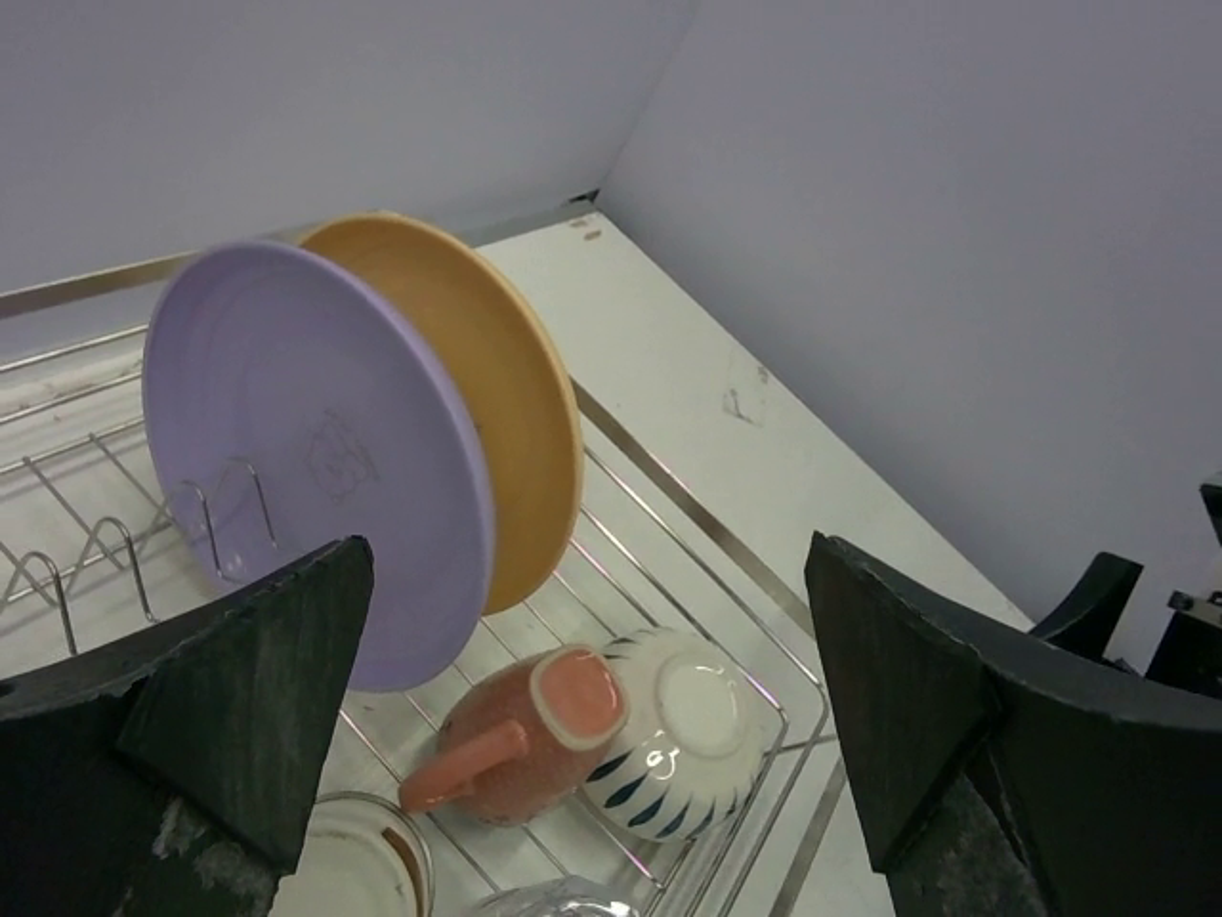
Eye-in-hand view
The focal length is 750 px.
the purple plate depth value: 31.7 centimetres
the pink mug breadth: 6.2 centimetres
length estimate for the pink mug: 9.9 centimetres
